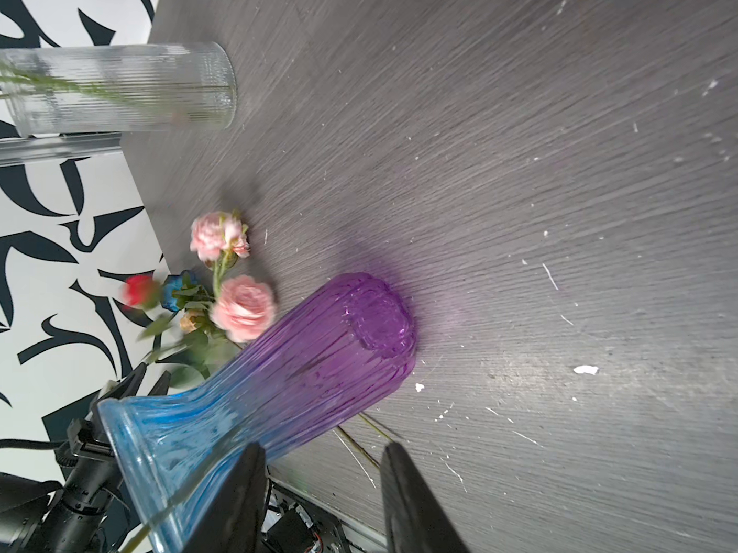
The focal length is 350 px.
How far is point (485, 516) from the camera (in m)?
0.303
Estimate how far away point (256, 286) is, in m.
0.460
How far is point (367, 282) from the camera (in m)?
0.297
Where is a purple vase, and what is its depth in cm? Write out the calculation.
Pixel: (276, 413)
Endpoints: (128, 488), (414, 335)
Apparent span = √((414 - 128)² + (488 - 335)²) = 324 px
Real span ≈ 20.8 cm
Distance from the camera = focal length × real span / apparent span = 350 × 20.8 / 324 = 22.5 cm
